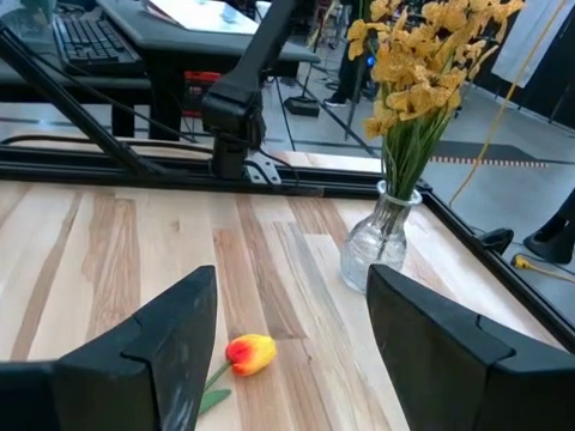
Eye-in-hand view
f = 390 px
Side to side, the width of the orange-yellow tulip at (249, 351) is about 2 inches.
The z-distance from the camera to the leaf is 13 inches.
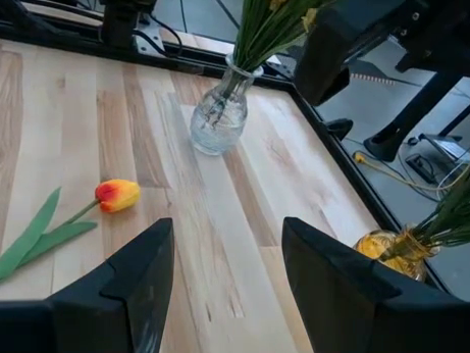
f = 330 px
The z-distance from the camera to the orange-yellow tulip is 14 inches.
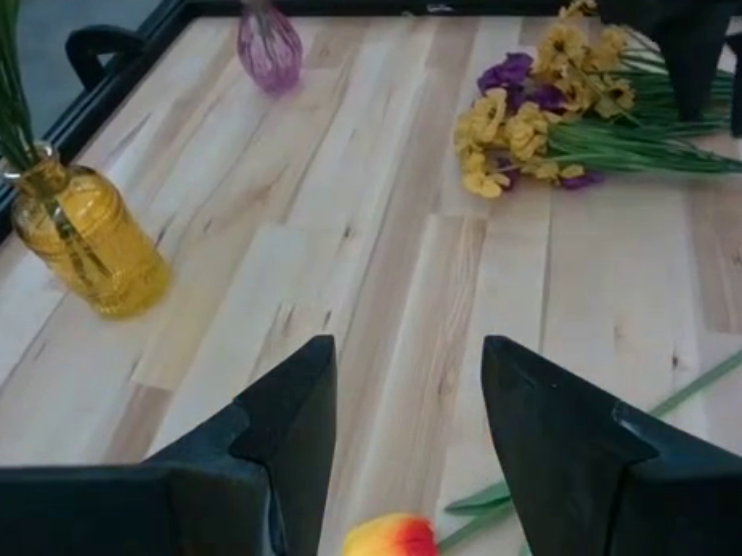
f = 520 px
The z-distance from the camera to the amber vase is 13 inches.
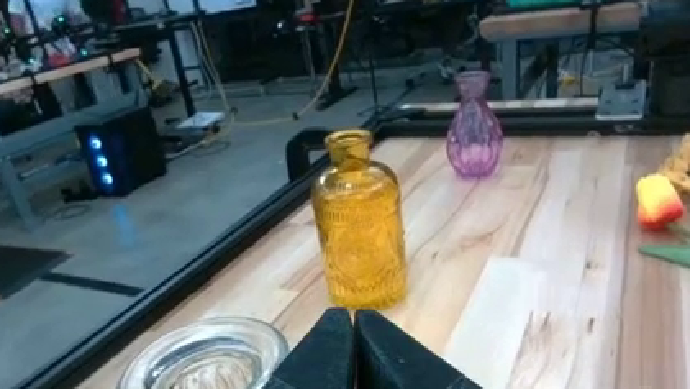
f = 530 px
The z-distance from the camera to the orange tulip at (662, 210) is 17 inches.
